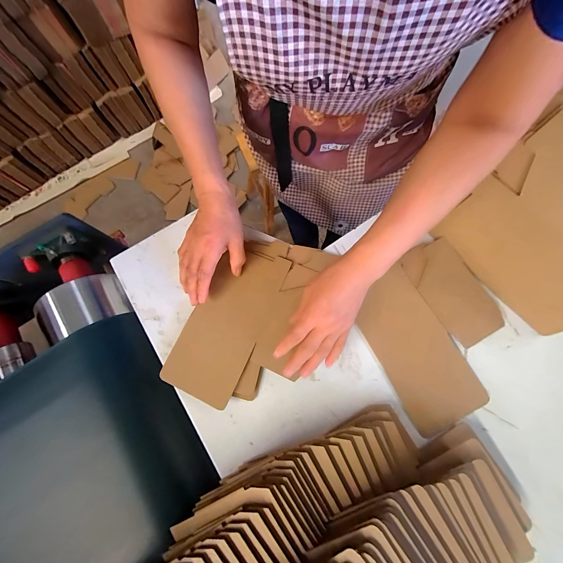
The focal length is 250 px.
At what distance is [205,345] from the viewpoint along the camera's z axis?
15.32 inches

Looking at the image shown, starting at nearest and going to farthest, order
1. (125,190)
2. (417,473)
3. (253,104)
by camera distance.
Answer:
(417,473) < (253,104) < (125,190)

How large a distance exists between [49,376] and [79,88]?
1.562 metres

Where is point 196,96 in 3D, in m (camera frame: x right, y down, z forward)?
(-0.117, -0.252, 0.344)

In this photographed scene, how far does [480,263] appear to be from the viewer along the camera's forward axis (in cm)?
39.3

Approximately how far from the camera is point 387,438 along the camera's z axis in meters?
0.332

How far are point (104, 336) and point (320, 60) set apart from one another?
47.5cm

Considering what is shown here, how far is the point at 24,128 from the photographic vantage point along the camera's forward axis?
1.267 meters

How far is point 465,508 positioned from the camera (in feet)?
0.954

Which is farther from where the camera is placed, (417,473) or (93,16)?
(93,16)

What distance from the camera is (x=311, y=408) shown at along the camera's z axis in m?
0.377

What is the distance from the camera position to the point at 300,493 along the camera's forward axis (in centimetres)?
29.0

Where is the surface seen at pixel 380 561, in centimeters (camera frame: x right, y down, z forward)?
(9.5, 27.0, 24.3)

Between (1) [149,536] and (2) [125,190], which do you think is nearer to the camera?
(1) [149,536]

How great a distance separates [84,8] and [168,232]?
1331 mm

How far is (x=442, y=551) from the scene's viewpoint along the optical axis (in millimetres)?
267

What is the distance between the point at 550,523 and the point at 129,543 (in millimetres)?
562

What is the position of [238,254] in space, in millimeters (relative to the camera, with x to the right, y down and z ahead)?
(-66, -42, 384)

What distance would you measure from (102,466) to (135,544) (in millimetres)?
108

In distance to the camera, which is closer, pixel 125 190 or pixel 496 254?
pixel 496 254

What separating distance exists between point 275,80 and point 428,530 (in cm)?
49.5

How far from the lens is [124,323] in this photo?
429 mm

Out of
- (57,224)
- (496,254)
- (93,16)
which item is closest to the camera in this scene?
(496,254)
